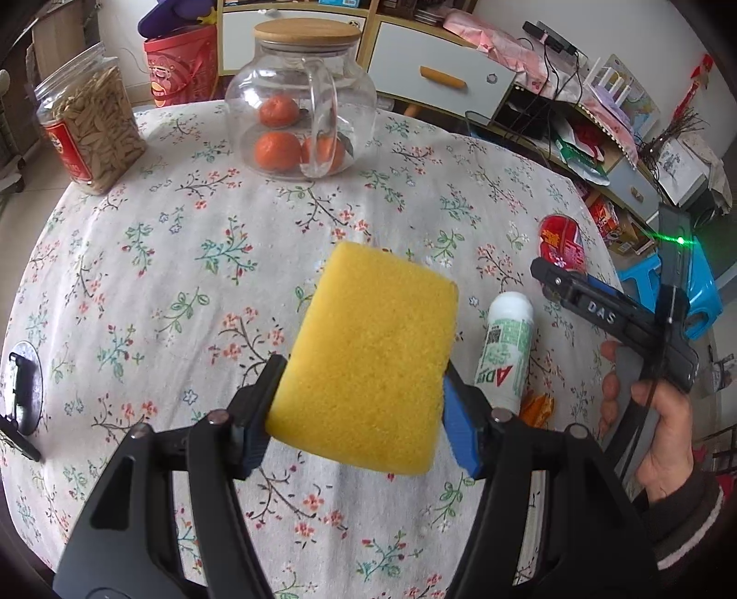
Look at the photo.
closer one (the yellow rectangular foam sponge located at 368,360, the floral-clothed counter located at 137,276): The yellow rectangular foam sponge.
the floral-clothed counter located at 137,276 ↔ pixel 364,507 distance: 21.4 cm.
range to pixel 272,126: 17.8 cm.
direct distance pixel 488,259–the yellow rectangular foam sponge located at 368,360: 18.6 cm.
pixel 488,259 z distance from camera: 23.6 cm.
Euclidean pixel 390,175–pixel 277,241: 12.7 cm.
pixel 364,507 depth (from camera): 12.8 cm.
